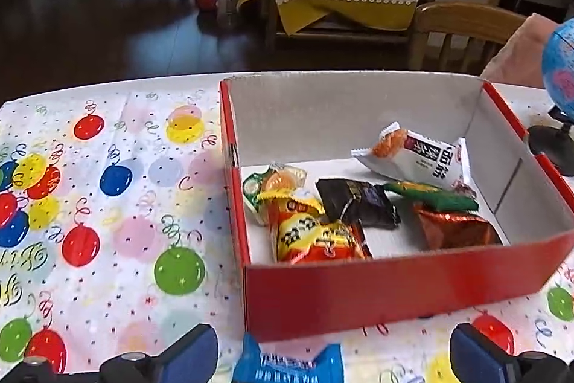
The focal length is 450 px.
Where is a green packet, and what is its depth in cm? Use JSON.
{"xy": [435, 196], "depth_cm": 39.6}
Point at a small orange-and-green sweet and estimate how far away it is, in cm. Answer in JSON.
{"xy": [273, 181], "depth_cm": 40.9}
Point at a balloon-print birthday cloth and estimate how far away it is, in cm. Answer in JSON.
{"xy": [56, 218], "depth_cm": 38.7}
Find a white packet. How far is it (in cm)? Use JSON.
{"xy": [414, 156], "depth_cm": 45.0}
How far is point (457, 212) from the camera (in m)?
0.393
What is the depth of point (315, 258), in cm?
32.2
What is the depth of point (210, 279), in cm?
37.4
